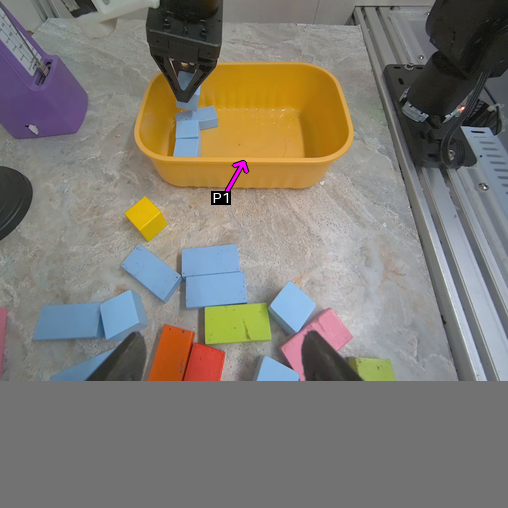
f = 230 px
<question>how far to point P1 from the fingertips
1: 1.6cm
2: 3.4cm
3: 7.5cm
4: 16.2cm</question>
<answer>4</answer>
